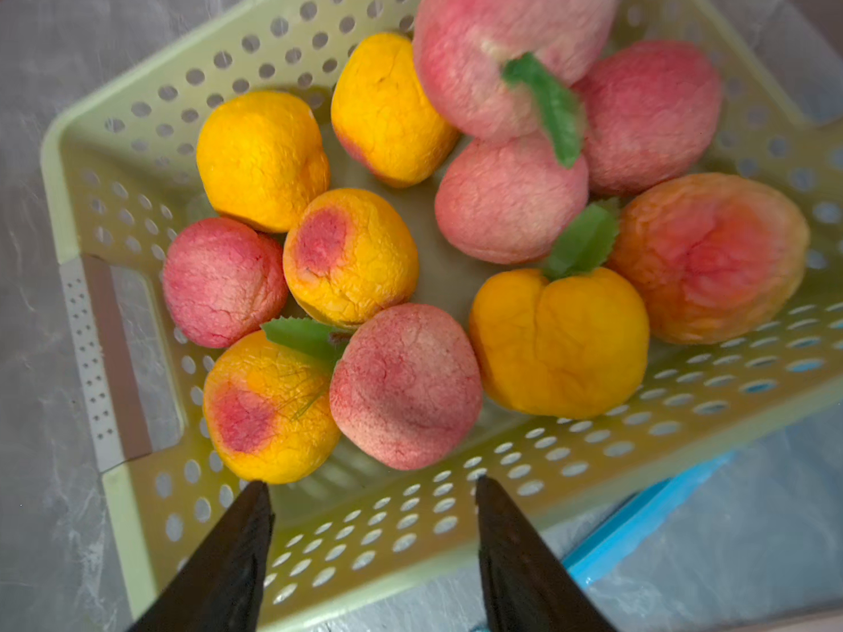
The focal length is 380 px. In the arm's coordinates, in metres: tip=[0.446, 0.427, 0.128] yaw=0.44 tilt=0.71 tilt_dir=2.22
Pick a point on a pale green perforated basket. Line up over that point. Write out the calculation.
Pale green perforated basket: at (369, 529)
Going straight down, the gripper lands at: (397, 462)
Gap right in the picture ≈ -0.012 m
Gap up in the picture ≈ -0.025 m
Picture right, in the arm's axes = (cos(yaw), sin(yaw)) = (cos(0.44), sin(0.44)) = (0.905, 0.426)
Picture up, in the arm's axes = (-sin(yaw), cos(yaw)) = (-0.426, 0.905)
Move = gap right · picture right + gap up · picture up = -0.012 · (0.905, 0.426) + (-0.025) · (-0.426, 0.905) = (0.000, -0.028) m
New position = tip + move = (0.446, 0.427) + (0.000, -0.028) = (0.446, 0.399) m
Length of the move = √(0.000² + (-0.028)²) = 0.028 m
Lined up before moving (within 0.02 m)? 0.028 ≥ 0.02, so no
